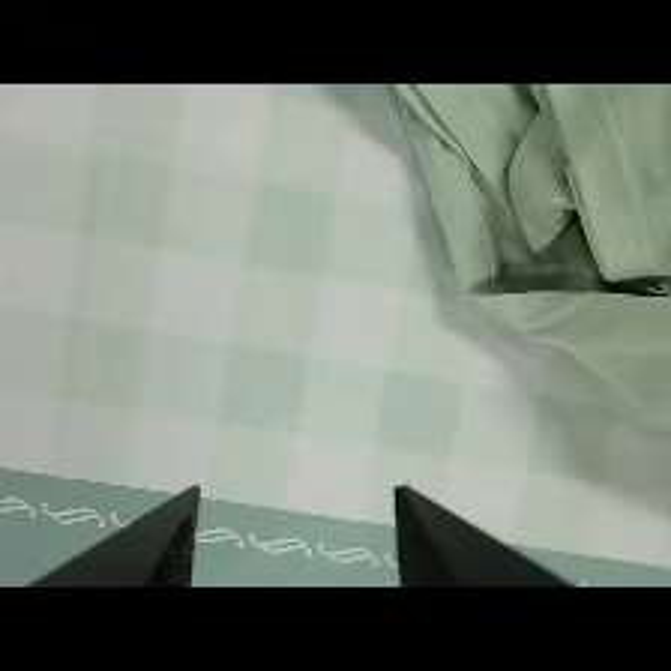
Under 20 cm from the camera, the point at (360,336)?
no
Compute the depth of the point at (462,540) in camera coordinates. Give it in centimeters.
The depth is 15.5 cm.
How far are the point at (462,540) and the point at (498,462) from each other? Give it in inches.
Around 8.8 in, point to point.
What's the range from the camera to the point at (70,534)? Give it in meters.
The depth is 0.357 m.
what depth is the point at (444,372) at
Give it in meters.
Depth: 0.357 m.
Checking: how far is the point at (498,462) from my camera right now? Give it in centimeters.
Roughly 36.6 cm from the viewpoint.
